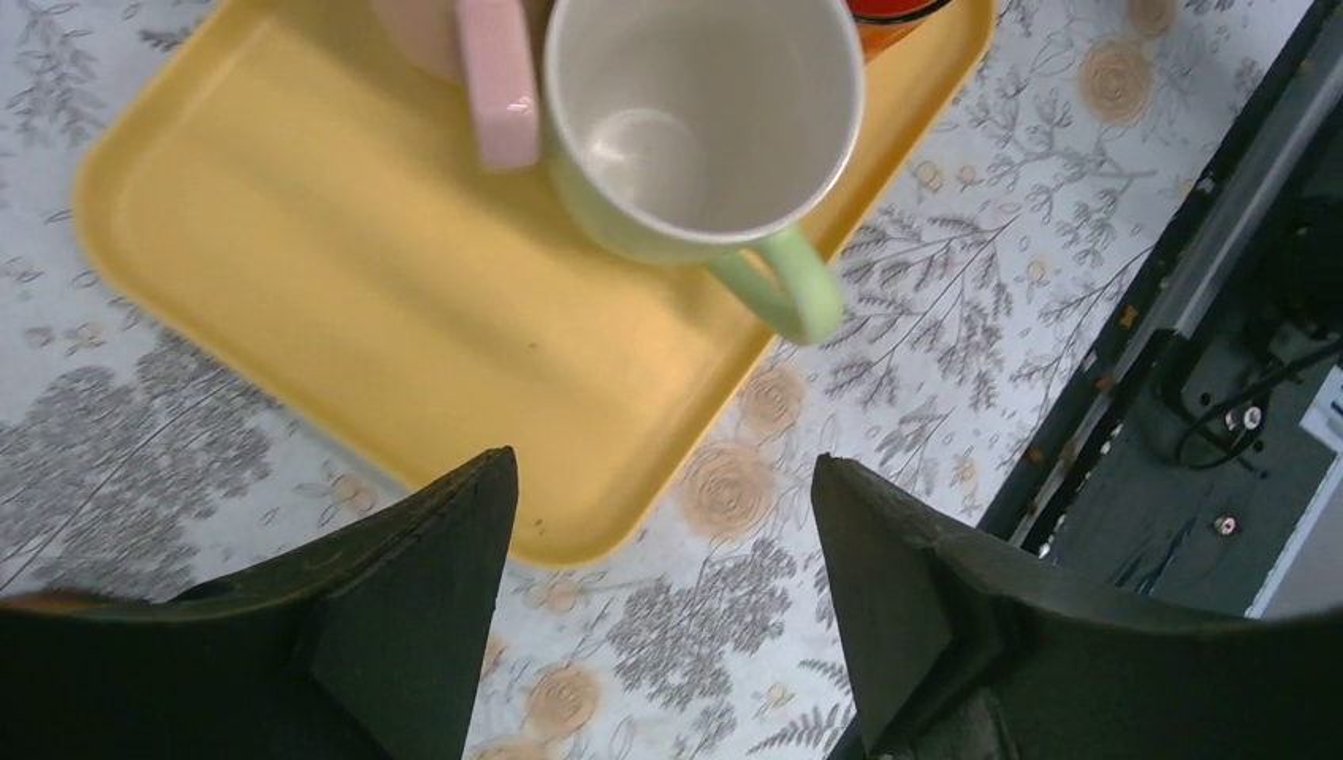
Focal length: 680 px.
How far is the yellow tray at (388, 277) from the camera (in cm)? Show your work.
True size ≈ 22.2 cm
Edge pixels: (155, 81), (677, 467)
Size in pixels = √((677 − 155)² + (467 − 81)²) = 649 px
Distance from the camera = focal length × true size ÷ size in pixels = 680 × 22.2 ÷ 649 = 23.3 cm
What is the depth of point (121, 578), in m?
0.235
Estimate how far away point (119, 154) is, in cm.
22.3
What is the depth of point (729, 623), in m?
0.284
